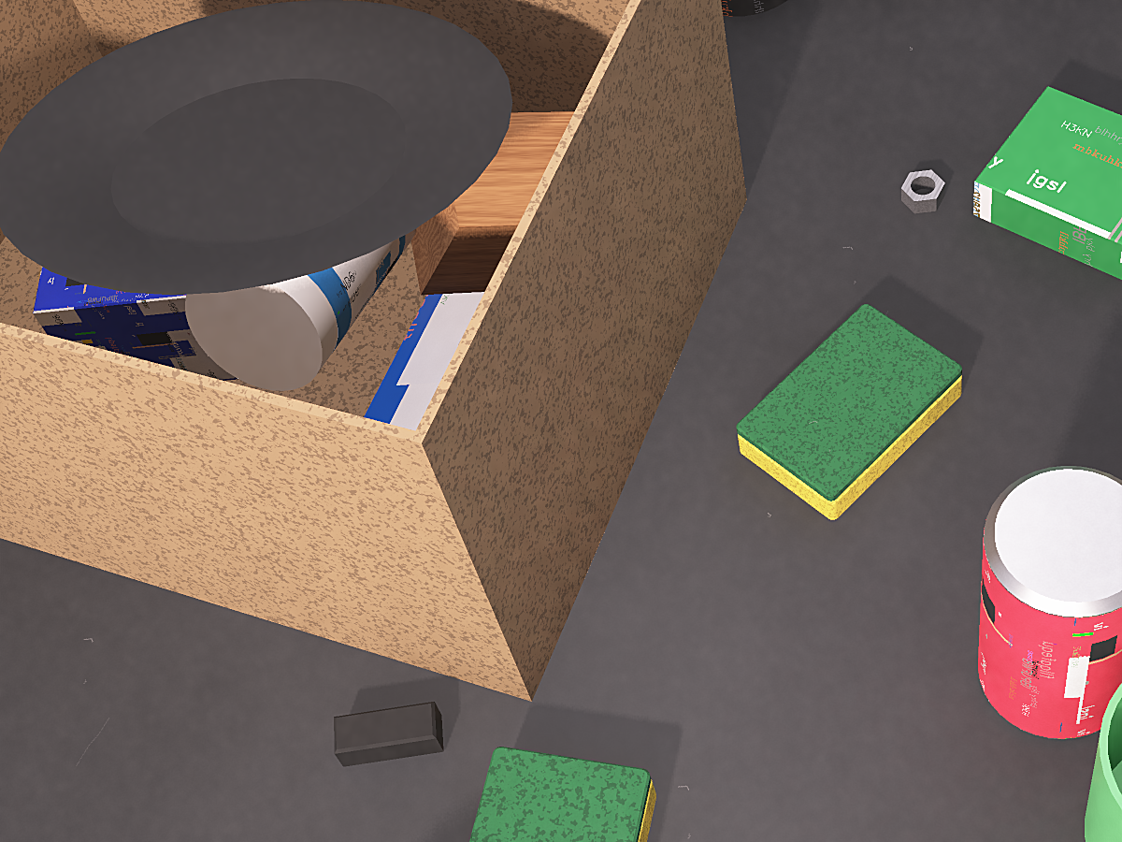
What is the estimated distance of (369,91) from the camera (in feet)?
2.823

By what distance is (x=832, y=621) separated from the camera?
0.843 meters

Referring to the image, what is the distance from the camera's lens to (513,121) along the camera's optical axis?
2.816ft

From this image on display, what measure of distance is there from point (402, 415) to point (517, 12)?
20.9 cm

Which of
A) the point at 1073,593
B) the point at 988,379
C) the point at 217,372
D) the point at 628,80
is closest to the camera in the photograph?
the point at 1073,593

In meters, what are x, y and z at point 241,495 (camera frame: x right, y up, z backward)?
(-0.132, -0.031, -0.772)

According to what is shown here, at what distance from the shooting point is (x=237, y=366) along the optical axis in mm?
813

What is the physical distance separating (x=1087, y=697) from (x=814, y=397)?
19.8cm

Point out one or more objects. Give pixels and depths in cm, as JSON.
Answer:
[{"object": "block", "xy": [388, 733], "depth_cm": 83.0}, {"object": "nut", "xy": [923, 182], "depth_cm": 96.4}]

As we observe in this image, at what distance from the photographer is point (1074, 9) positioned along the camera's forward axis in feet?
3.337

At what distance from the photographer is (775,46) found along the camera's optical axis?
1039 mm

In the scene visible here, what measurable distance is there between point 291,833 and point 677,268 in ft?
1.042

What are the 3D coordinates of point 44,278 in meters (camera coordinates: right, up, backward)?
(-0.257, 0.071, -0.932)

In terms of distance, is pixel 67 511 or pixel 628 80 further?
pixel 67 511

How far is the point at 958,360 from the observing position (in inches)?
35.73

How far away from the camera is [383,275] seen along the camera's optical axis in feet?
2.742

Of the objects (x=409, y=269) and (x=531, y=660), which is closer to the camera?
(x=531, y=660)

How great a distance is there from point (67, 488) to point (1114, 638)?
0.456m
